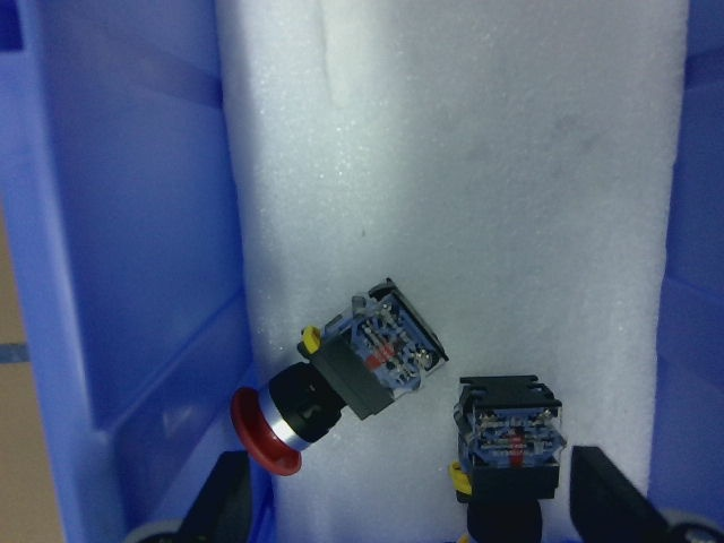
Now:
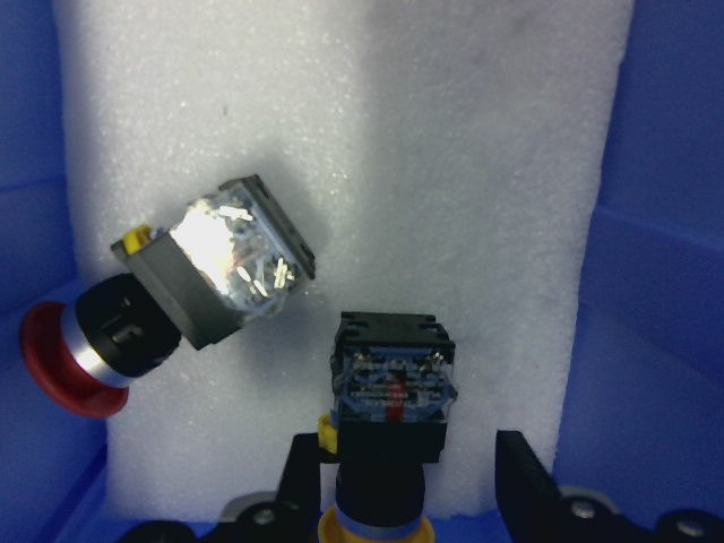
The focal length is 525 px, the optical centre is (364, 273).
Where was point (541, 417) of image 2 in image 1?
[633, 453]
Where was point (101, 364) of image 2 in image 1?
[292, 435]
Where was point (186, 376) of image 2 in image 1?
[338, 436]
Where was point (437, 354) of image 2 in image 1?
[547, 411]
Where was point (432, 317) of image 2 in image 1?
[534, 377]
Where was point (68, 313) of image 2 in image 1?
[264, 396]
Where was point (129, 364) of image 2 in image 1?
[310, 433]
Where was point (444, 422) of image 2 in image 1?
[556, 465]
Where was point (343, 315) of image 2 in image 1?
[462, 380]
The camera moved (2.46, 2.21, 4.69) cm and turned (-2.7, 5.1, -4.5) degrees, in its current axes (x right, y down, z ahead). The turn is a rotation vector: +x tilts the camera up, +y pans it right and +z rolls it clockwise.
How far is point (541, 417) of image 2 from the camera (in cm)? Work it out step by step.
Same point in image 1: (633, 453)
Lens distortion: small
Corrected for the turn = (633, 453) rotated by (2.7, -5.1, 4.5) degrees = (560, 437)
Shift in y = 437 - 417 = 20 px
Pixels from centre = 437 - 273 = 164 px
Depth = (focal length × move down - pixels from centre × move ahead) / shift = (525 × 2.21 - 164 × 4.69) / 20 = (1160.25 - 769.16) / 20 = 391.09 / 20 = 19.6 cm
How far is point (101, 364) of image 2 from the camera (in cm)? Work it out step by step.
Same point in image 1: (292, 435)
Lens distortion: small
Corrected for the turn = (292, 435) rotated by (2.7, -5.1, 4.5) degrees = (233, 403)
Shift in x = 233 - 101 = 132 px
Pixels from centre = 233 - 364 = -131 px
Depth = (focal length × move right - pixels from centre × move ahead) / shift = (525 × 2.46 - (-131) × 4.69) / 132 = (1291.5 - (-614.39)) / 132 = 1905.89 / 132 = 14.4 cm
